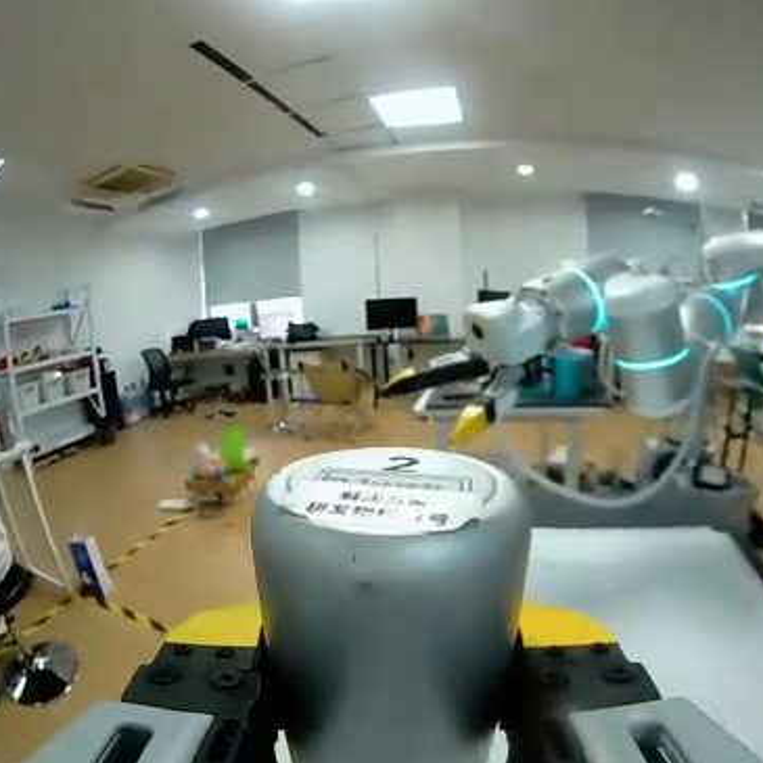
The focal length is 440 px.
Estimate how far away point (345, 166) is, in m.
3.808
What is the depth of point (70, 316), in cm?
374.2
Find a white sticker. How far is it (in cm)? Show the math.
Location: (381, 509)
Endpoints: (293, 501), (478, 515)
Size in pixels = √((478 - 293)² + (515 - 501)²) = 186 px
Actual size ≈ 3.0 cm
Depth = focal length · actual size / size in pixels = 440 · 3.0 / 186 = 7.1 cm
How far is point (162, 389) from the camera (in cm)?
500.7
